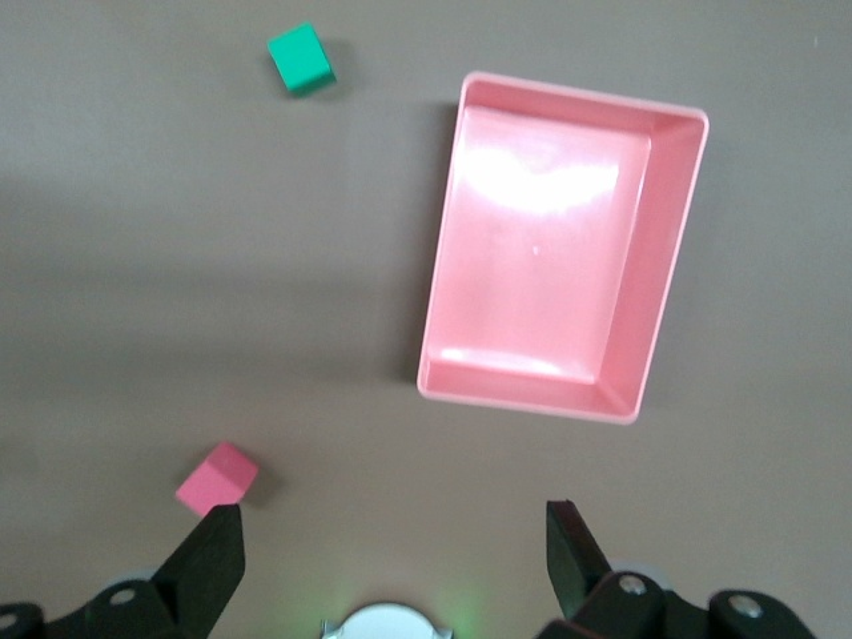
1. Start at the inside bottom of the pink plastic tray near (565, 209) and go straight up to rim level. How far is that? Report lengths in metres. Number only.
0.092
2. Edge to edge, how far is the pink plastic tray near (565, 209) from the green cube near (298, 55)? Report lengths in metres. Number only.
0.133
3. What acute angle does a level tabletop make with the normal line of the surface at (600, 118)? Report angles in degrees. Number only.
6
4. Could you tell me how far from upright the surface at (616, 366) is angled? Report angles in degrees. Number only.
5
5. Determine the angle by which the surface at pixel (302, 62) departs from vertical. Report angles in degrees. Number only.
88
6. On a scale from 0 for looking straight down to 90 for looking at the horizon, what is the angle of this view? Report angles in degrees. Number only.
13
